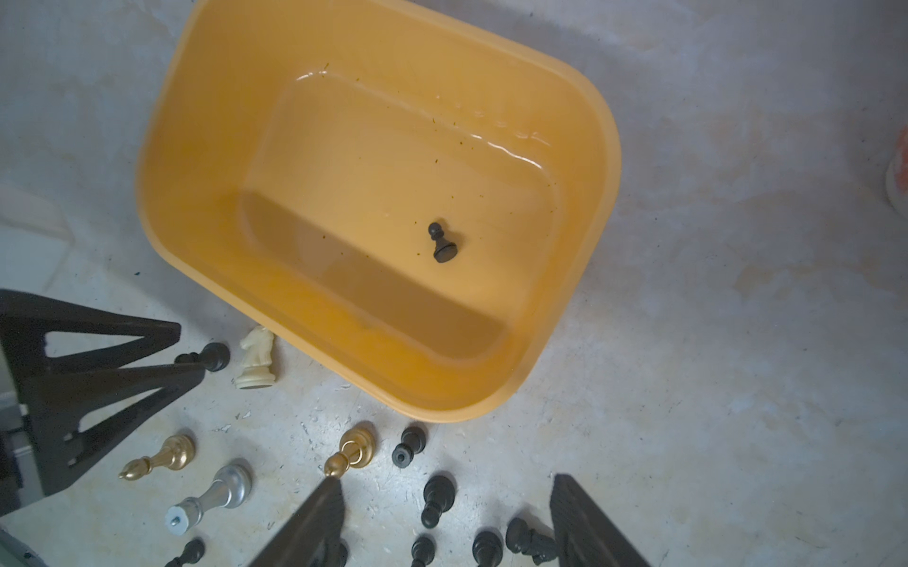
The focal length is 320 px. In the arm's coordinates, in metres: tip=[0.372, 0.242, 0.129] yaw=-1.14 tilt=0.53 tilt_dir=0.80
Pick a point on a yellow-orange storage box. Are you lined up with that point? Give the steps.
Yellow-orange storage box: at (393, 147)
Where the gripper would land: (473, 421)
Error right in the image ≈ -0.064 m
Error up in the image ≈ 0.150 m
Image right, in the arm's axes = (cos(yaw), sin(yaw)) = (cos(-1.14), sin(-1.14)) = (0.418, -0.909)
Image up, in the arm's axes = (-sin(yaw), cos(yaw)) = (0.909, 0.418)
Move = error right * image right + error up * image up = -0.064 * (0.418, -0.909) + 0.150 * (0.909, 0.418) = (0.110, 0.121) m
Target = tip + move = (0.372, 0.242) + (0.110, 0.121) = (0.482, 0.363) m
Length of the move = sqrt(0.110^2 + 0.121^2) = 0.164 m
Lined up (within 0.02 m)? 0.164 >= 0.02, so no
